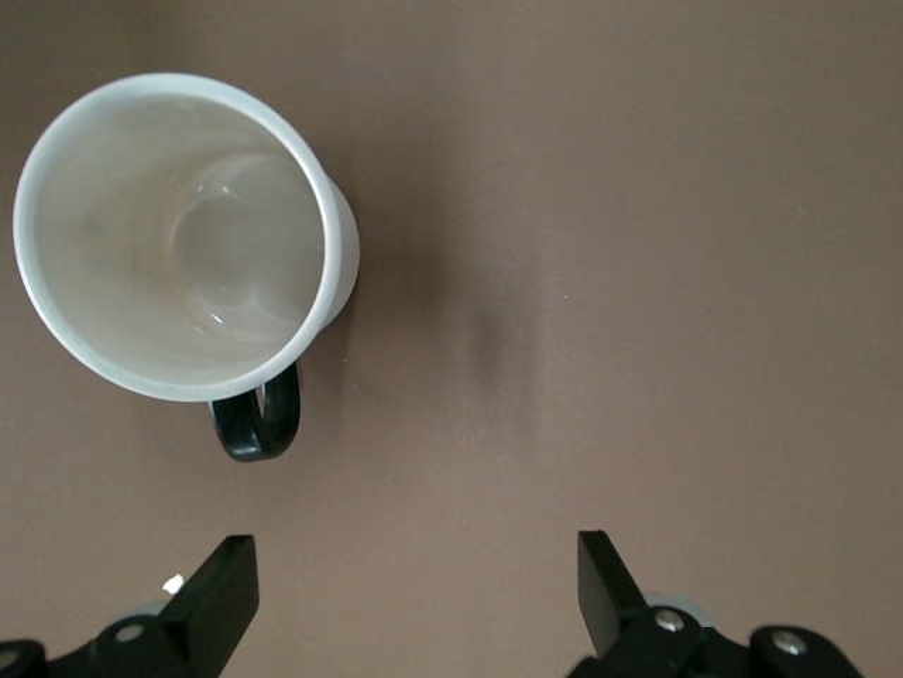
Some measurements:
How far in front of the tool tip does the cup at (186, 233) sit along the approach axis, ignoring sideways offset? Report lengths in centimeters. 9.2 centimeters
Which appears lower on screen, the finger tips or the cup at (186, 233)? the finger tips
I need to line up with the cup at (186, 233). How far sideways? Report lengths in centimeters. left: 10.8 centimeters
